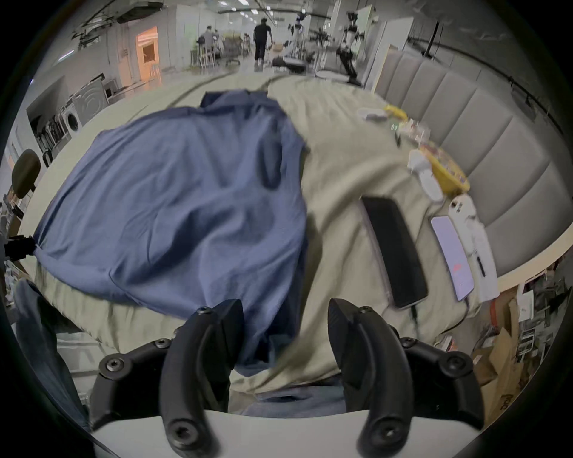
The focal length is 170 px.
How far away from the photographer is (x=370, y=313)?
0.077 meters

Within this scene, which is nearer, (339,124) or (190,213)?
(190,213)

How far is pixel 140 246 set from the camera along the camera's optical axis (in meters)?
0.152

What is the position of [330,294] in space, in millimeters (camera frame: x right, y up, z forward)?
(45, -66, 160)

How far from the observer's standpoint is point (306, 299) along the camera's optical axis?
0.155 meters

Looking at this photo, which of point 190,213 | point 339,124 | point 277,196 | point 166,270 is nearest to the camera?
point 166,270

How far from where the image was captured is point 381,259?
183 mm

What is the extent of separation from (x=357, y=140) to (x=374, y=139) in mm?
69

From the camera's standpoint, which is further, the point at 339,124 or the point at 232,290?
the point at 339,124

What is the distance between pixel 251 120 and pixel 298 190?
0.221 m

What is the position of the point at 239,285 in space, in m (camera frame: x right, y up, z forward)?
(-0.042, -0.051, 0.144)

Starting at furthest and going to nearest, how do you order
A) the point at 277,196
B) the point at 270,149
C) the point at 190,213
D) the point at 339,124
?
the point at 339,124, the point at 270,149, the point at 277,196, the point at 190,213

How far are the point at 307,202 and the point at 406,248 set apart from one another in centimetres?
15.0

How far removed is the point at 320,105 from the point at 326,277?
18.92 inches

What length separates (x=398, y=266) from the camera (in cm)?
17.9

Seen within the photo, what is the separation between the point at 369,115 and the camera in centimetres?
41.5

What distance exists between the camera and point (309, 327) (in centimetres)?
14.1

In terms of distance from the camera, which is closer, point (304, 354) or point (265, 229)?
point (304, 354)

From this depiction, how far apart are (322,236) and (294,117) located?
0.306 m

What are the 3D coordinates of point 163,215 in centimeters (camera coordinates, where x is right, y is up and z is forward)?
(-15.6, 1.7, 17.8)

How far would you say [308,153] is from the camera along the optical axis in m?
0.271

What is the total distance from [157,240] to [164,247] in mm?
15

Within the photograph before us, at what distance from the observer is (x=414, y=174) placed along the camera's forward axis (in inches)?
11.92
